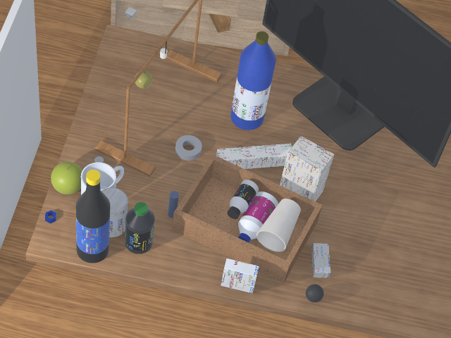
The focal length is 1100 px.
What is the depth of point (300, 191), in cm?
269.5
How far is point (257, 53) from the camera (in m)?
2.640
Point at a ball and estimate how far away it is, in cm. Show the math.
Position in the image: (314, 293)
Opposite edges: (314, 284), (314, 302)
Span in the image = 302 - 284 = 18 px
Physical span ~ 4.1 cm
Depth = focal length * physical span / span in the image = 1100 * 4.1 / 18 = 250.6 cm
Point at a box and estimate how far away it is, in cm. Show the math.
Position in the image: (306, 169)
Opposite edges: (286, 158), (326, 177)
Span in the image = sqrt((326 - 286)**2 + (177 - 158)**2) = 44 px
Physical span ~ 11.3 cm
Depth = focal length * physical span / span in the image = 1100 * 11.3 / 44 = 282.5 cm
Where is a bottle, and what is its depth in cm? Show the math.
Position in the image: (92, 221)
Opposite edges: (76, 216), (109, 216)
Span in the image = 109 - 76 = 33 px
Physical span ~ 7.3 cm
Depth = focal length * physical span / span in the image = 1100 * 7.3 / 33 = 243.3 cm
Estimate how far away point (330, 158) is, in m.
2.619
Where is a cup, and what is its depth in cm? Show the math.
Position in the image: (279, 226)
Opposite edges: (267, 248), (291, 200)
Span in the image = sqrt((291 - 267)**2 + (248 - 200)**2) = 54 px
Physical span ~ 12.8 cm
Depth = focal length * physical span / span in the image = 1100 * 12.8 / 54 = 260.7 cm
